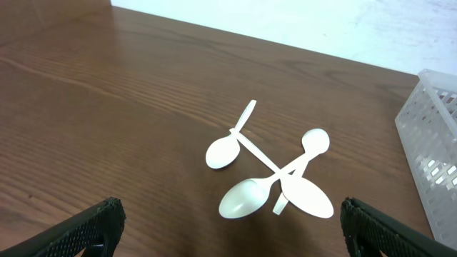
gripper pushed 100 millimetres where it points... still short of the white spoon located at column 223, row 152?
Answer: yes
For alignment with the white spoon located at column 223, row 152, what lateral step should the arm take? A rough figure will do.
Answer: About 8 millimetres left, I think.
